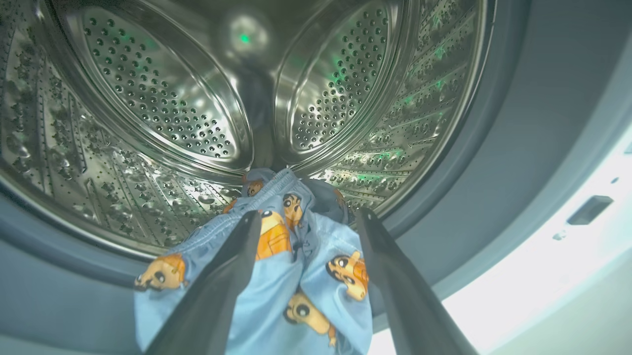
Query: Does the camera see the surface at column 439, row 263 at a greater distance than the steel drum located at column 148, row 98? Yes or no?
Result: no
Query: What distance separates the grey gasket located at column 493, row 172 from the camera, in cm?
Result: 13.5
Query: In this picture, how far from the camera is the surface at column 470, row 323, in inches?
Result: 7.9
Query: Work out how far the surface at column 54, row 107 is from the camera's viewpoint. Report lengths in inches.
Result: 11.2
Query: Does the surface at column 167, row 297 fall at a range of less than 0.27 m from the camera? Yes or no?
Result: yes
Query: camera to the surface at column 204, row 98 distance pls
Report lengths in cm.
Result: 39.3
